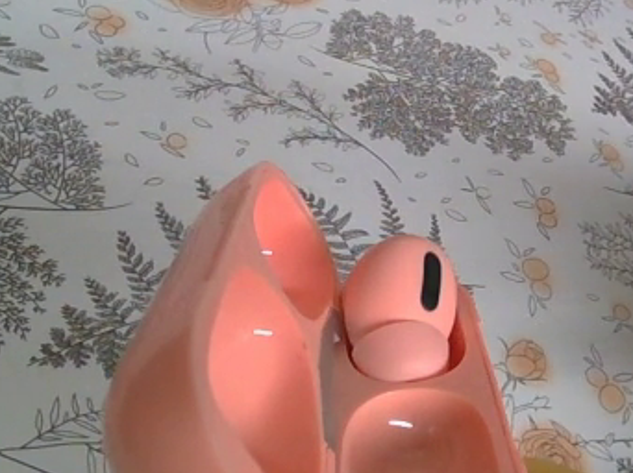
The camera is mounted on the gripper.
**If the aim is to nudge the earbud at x=404, y=289 so it ends up further from the lid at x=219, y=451, should the gripper contact the earbud at x=404, y=289 on its right or left side from the camera's perspective?**
Left

**Placing cropped thumbnails of the earbud at x=404, y=289 and the lid side by side in their original left-to-right order, which would be at the left end, the lid or the earbud at x=404, y=289?**
The lid

